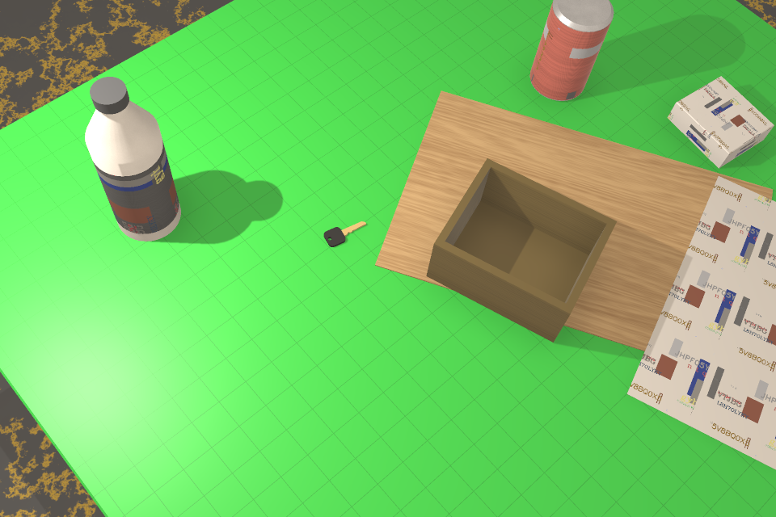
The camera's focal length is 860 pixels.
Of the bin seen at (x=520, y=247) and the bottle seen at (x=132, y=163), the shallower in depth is the bottle.
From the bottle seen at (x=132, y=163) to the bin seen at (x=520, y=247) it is 39.9cm.
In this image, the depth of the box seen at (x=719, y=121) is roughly 97.2cm.
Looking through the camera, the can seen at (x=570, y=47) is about 92.7cm away.
